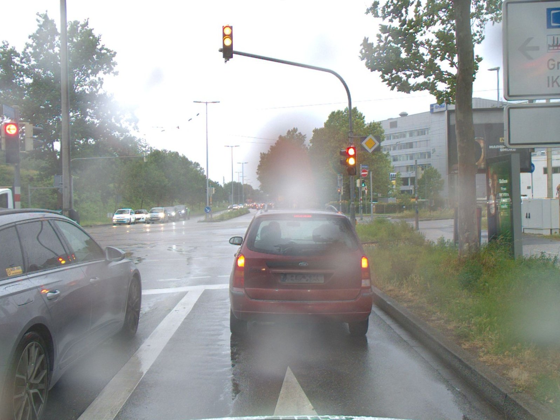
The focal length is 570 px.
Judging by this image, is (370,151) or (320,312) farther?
(370,151)

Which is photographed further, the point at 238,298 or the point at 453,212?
the point at 453,212

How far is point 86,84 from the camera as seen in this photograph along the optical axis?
66.8m

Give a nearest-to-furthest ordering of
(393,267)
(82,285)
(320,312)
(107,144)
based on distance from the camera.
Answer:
(82,285)
(320,312)
(393,267)
(107,144)

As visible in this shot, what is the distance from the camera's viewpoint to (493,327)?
23.0ft

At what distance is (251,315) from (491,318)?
2.68 meters

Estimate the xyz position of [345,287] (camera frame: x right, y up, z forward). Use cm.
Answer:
(71, -79, 609)

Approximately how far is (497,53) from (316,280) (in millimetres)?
3497

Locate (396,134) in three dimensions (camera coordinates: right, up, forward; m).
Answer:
(1.50, 0.93, 7.32)

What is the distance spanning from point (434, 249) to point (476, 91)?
6.68 metres

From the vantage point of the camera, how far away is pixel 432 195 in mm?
7152

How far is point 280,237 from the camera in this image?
618cm

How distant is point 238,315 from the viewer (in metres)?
6.14

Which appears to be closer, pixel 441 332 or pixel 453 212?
pixel 441 332

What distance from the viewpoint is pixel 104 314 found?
5.07 m

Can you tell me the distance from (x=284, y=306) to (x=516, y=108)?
11.8ft

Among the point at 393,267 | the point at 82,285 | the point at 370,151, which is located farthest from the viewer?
the point at 370,151

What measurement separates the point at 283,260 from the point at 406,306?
267 centimetres

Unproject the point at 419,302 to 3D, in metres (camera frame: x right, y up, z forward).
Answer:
(1.99, -1.26, 8.09)

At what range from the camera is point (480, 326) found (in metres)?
6.97

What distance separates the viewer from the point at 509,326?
20.7ft

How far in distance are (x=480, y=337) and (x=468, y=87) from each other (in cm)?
297

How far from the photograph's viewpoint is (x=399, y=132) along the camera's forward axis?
7.28m
